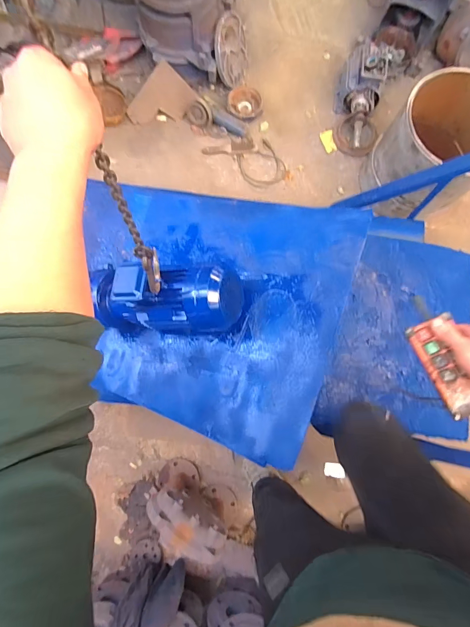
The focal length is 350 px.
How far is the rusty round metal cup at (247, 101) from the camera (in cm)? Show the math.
Edges: (227, 103), (262, 103)
Real span ≈ 16.1 cm
Apparent span = 262 − 227 = 35 px
Depth = focal length × real span / apparent span = 350 × 16.1 / 35 = 161.0 cm
